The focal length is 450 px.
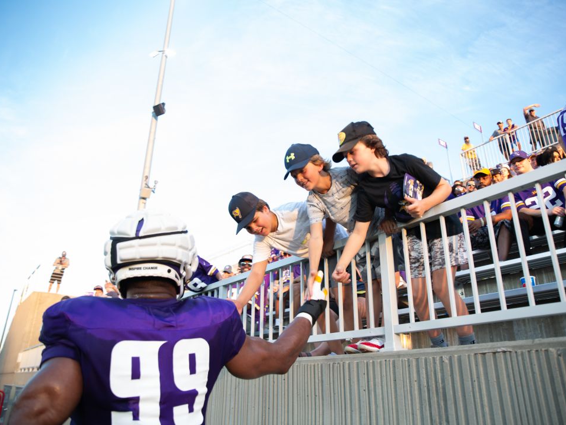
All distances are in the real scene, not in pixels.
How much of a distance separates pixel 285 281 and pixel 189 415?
18.7ft

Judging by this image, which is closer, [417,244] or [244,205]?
[417,244]

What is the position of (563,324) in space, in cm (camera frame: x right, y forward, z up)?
(201, 315, -80)

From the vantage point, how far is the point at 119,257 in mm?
1809

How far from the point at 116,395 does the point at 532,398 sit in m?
1.86

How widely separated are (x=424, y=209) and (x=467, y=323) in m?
0.86

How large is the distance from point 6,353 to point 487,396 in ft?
68.8

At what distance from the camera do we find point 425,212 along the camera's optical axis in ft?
10.9

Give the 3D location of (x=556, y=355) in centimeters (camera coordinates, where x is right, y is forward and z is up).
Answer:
(128, 205, -66)

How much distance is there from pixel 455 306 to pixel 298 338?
51.1 inches

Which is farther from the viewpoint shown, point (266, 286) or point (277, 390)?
point (266, 286)

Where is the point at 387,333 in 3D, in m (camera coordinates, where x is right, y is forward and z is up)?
(0.78, 3.33, -0.91)

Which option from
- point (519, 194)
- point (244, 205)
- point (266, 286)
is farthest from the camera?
point (266, 286)

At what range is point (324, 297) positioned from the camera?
2.63 m

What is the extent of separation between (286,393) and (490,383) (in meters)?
2.07

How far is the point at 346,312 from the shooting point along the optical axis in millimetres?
4468

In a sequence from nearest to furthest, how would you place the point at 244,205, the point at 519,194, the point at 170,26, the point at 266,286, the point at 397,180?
the point at 397,180, the point at 244,205, the point at 519,194, the point at 266,286, the point at 170,26

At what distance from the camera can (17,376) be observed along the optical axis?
15980 mm

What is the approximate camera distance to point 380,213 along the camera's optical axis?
12.5 feet

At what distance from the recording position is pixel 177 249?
72.6 inches

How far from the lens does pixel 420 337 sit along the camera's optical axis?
12.9 feet

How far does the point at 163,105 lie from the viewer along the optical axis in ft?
33.0

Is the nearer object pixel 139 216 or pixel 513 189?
pixel 139 216
